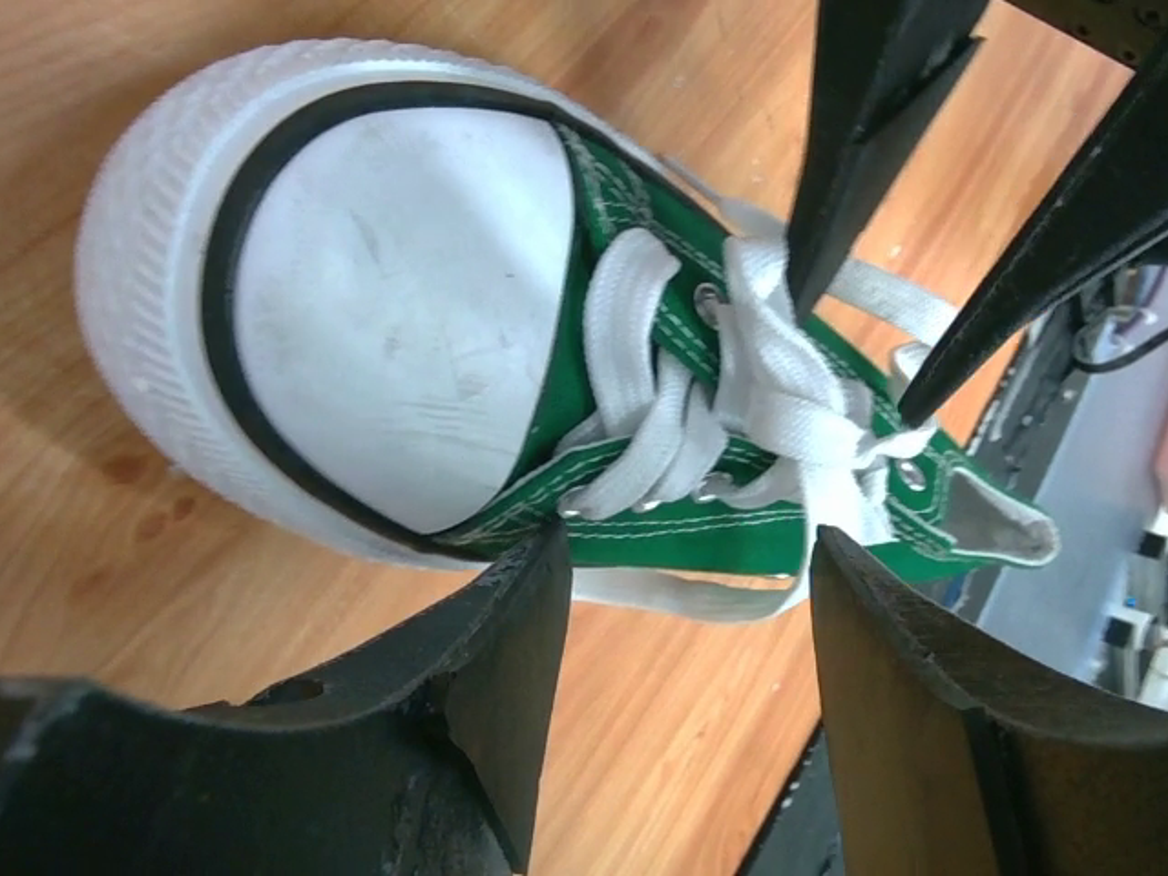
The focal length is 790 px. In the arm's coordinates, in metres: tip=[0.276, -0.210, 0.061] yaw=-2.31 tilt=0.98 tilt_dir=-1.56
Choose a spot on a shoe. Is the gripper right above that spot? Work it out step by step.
Shoe: at (442, 336)
Where the gripper would land: (654, 524)
Offset right in the picture ≈ -0.043 m
Offset up in the picture ≈ 0.042 m
Picture right, in the arm's axes = (cos(yaw), sin(yaw)) = (cos(-2.31), sin(-2.31)) = (-0.674, -0.739)
Picture up, in the arm's axes = (-sin(yaw), cos(yaw)) = (0.739, -0.674)
Move = offset right * picture right + offset up * picture up = -0.043 * (-0.674, -0.739) + 0.042 * (0.739, -0.674) = (0.060, 0.003) m
Target = tip + move = (0.276, -0.210) + (0.060, 0.003) = (0.336, -0.207) m
Length of the move = sqrt(0.060^2 + 0.003^2) = 0.060 m
Lined up (within 0.02 m)? 0.060 >= 0.02, so no
